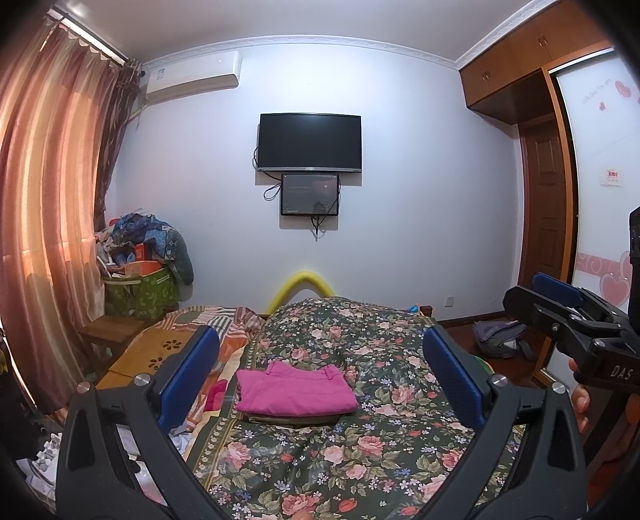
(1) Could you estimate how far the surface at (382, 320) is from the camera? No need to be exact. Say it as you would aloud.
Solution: ninety-three centimetres
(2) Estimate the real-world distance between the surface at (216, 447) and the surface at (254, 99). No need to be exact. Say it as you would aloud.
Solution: two hundred two centimetres
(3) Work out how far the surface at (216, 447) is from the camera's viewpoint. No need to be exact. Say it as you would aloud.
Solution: thirty-two centimetres
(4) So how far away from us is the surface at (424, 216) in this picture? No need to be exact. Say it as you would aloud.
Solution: one hundred eighty-one centimetres
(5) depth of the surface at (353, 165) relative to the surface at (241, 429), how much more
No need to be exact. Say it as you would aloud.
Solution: one hundred twenty-six centimetres
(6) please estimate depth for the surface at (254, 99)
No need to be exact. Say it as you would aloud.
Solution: one hundred fifty-six centimetres
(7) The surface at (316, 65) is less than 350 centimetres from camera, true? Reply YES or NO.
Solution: YES
